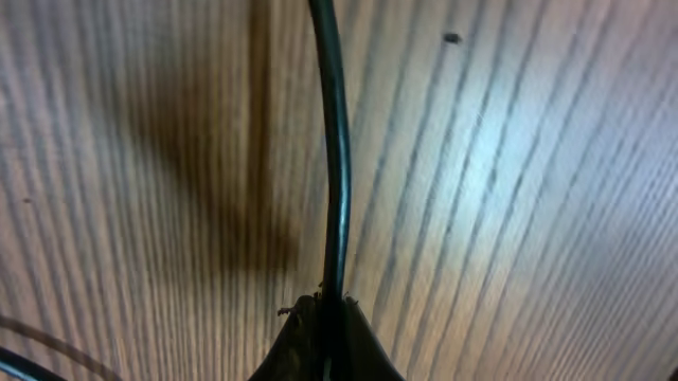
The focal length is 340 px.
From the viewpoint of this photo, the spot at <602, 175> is twelve centimetres away.
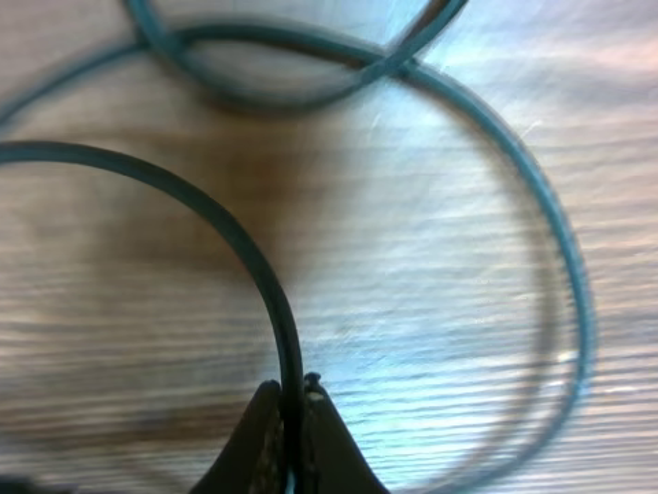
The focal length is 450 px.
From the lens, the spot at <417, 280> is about twelve centimetres away.
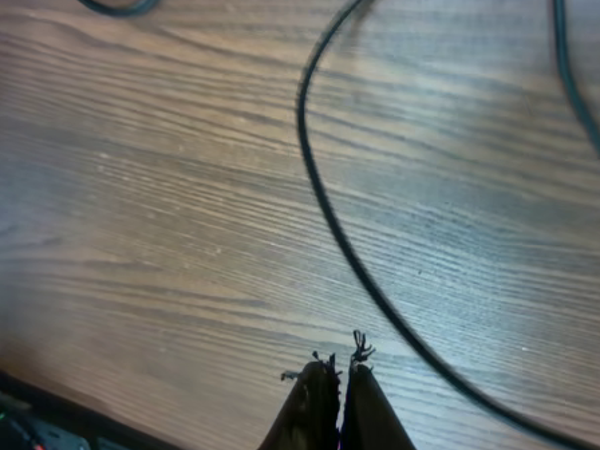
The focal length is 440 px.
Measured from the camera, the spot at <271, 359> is thirty-two centimetres away.
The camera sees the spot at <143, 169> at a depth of twenty-nine centimetres.
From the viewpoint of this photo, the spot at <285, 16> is twenty-one centimetres away.
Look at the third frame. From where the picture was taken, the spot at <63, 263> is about thirty-seven centimetres away.
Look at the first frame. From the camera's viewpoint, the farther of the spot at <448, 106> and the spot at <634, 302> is the spot at <634, 302>.
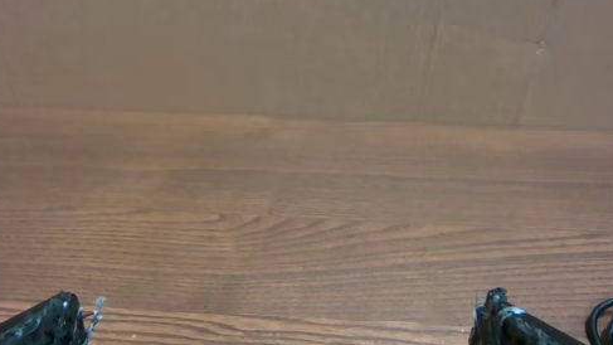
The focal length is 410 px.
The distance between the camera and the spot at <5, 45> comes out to fifty-eight centimetres.
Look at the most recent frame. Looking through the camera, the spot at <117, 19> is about fifty-six centimetres away.
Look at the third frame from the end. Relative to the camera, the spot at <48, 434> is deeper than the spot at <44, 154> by two centimetres.
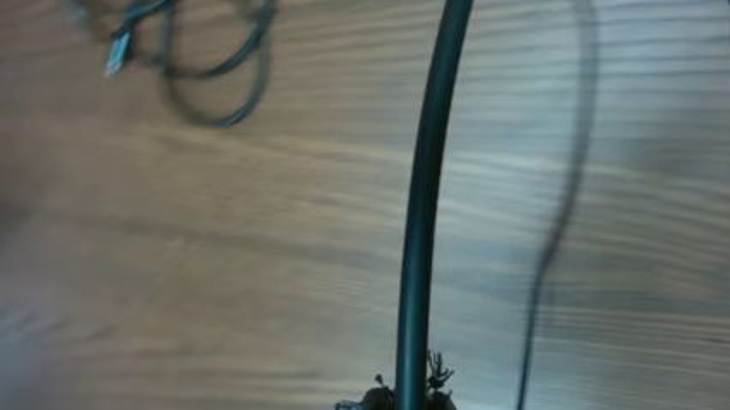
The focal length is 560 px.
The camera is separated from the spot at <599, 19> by thirty-one centimetres.
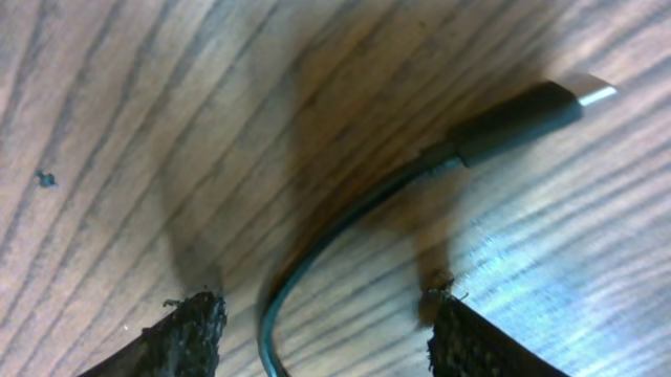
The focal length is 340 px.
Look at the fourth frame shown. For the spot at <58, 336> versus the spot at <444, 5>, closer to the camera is the spot at <58, 336>.
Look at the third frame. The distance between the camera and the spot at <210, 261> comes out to thirty centimetres.
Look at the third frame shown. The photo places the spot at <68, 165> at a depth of thirty-two centimetres.
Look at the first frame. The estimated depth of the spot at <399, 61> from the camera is nine centimetres.
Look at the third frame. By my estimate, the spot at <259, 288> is twenty-nine centimetres from the camera.
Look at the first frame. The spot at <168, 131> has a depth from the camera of nine centimetres.
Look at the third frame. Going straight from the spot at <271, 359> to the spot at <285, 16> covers twenty-two centimetres.
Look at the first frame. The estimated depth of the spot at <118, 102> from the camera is nine centimetres.
